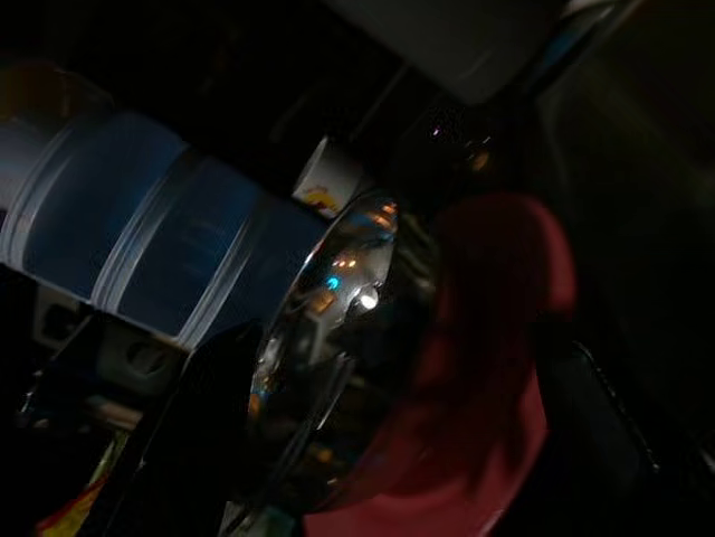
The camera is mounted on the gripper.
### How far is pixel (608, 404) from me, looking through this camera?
Pixel (608, 404) sits about 7.6 centimeters away.

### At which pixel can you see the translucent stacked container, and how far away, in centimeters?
(145, 234), 28.9 centimeters

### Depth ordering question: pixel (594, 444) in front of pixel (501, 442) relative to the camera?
yes

